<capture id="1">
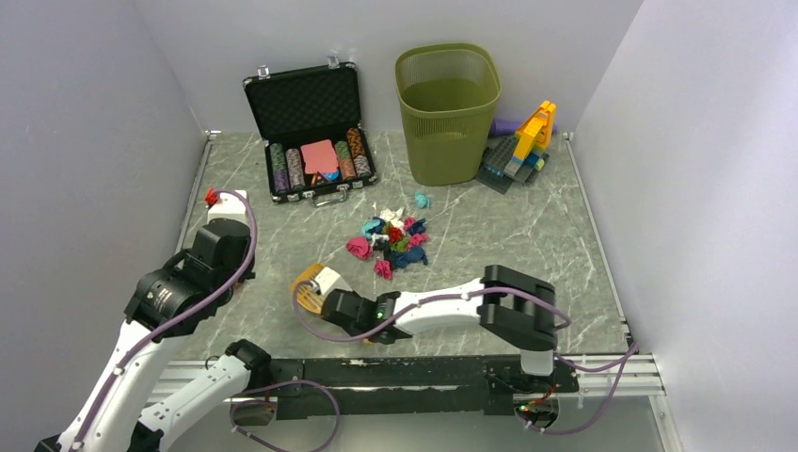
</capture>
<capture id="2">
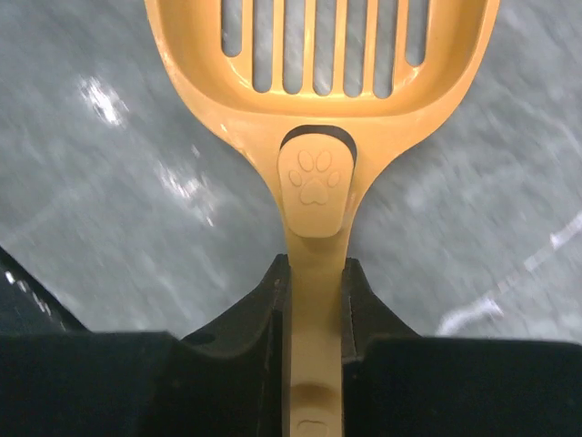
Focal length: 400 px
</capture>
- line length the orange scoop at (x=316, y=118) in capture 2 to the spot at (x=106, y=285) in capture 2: 4.3in
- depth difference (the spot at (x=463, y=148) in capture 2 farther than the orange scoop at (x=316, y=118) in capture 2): 1.4in
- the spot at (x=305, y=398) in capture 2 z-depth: 5.5in
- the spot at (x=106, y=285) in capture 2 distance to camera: 6.5in
